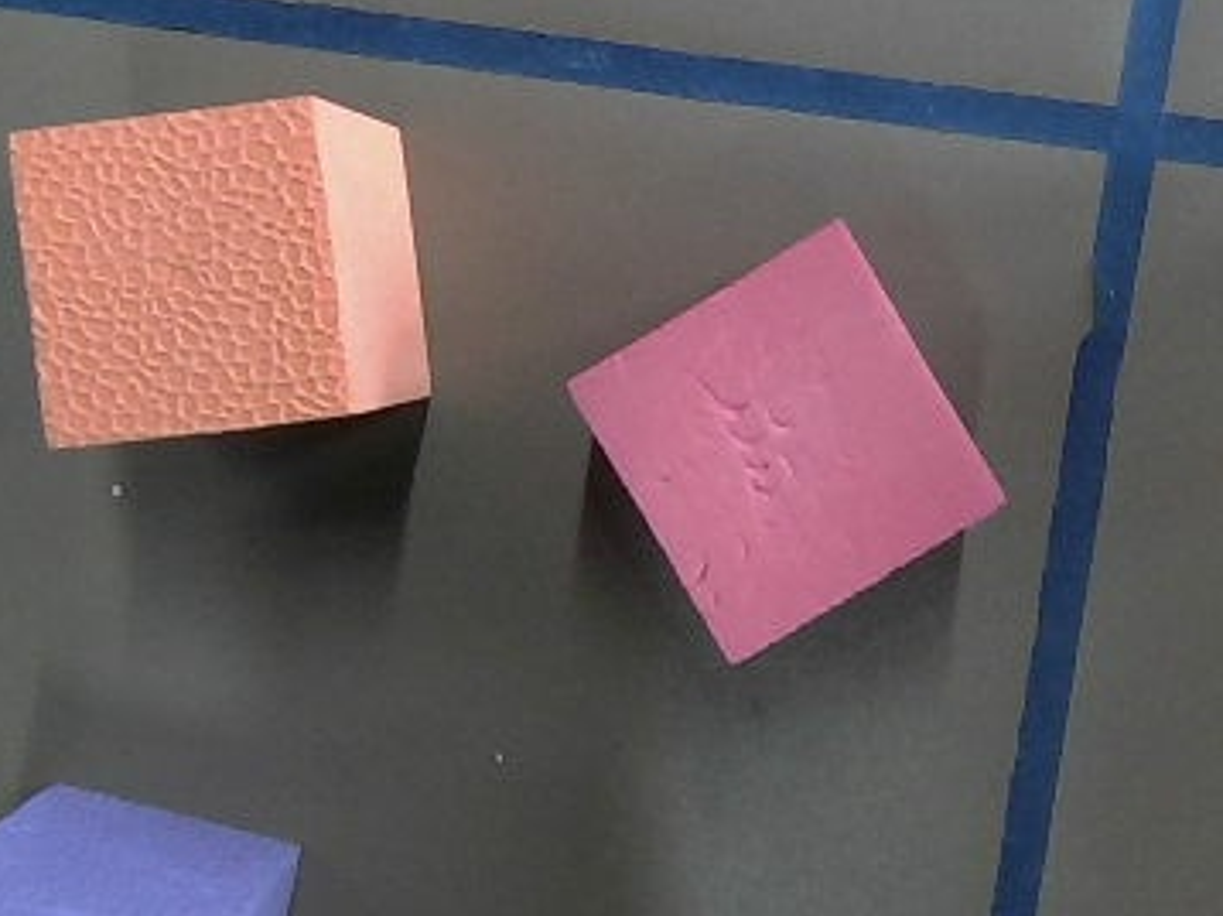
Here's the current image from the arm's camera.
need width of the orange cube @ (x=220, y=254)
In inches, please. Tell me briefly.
The width across the orange cube @ (x=220, y=254) works out to 3.1 inches.
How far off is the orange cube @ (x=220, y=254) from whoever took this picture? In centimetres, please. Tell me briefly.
The distance from the camera to the orange cube @ (x=220, y=254) is 29.5 centimetres.
